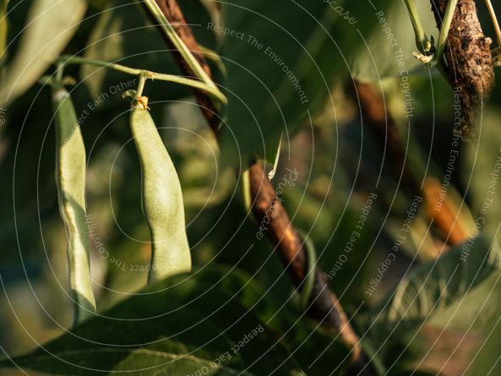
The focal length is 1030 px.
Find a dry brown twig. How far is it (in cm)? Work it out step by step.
Position in the image: (402, 166)
Edges: (351, 81), (460, 243)
Apparent size = √((460 − 351)² + (243 − 81)²) = 195 px
Real size ≈ 9.9 cm
Depth = focal length × real size / apparent size = 1030 × 9.9 / 195 = 52.3 cm
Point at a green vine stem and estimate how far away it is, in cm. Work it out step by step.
Position in the image: (143, 74)
Edges: (58, 59), (225, 96)
Apparent size = √((225 − 58)² + (96 − 59)²) = 171 px
Real size ≈ 6.2 cm
Depth = focal length × real size / apparent size = 1030 × 6.2 / 171 = 37.3 cm
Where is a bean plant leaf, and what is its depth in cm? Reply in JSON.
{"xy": [175, 347], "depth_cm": 38.5}
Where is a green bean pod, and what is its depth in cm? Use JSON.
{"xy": [73, 223], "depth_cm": 37.4}
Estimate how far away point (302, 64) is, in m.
0.344
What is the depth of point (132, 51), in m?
0.477
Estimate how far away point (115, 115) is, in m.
0.513
